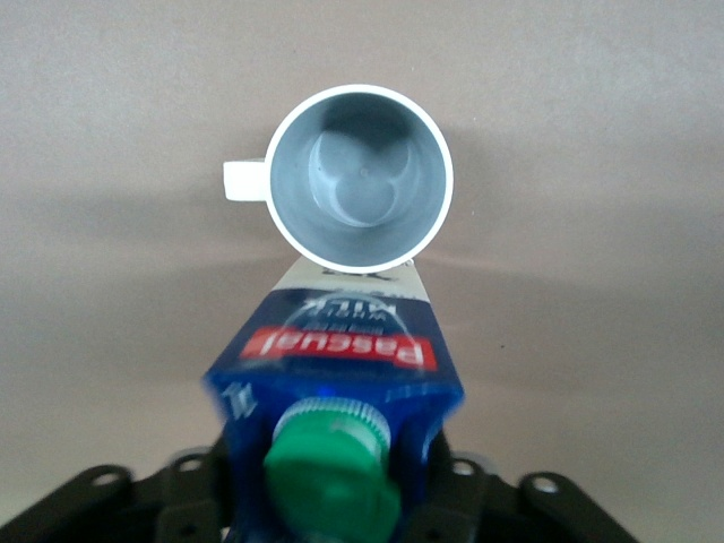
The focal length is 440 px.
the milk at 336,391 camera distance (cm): 11.2
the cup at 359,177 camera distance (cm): 28.5
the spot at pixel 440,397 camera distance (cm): 11.6
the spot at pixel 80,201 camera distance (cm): 29.3
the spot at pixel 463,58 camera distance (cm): 26.3
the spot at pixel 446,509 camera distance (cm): 9.1
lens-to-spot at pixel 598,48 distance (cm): 25.9
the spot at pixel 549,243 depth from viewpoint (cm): 29.4
